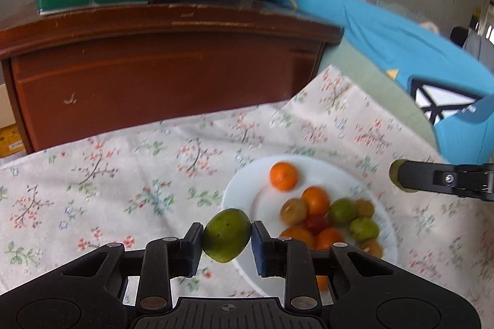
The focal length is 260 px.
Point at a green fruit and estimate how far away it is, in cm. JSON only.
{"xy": [226, 235], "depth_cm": 13.8}
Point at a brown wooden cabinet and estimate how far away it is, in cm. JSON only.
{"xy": [159, 73], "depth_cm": 27.6}
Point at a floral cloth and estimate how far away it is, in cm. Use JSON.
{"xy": [90, 176], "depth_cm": 25.4}
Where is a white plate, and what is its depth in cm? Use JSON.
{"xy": [249, 189], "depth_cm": 27.0}
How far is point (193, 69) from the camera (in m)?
0.30
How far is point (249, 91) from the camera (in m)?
0.37
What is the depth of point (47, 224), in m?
0.20
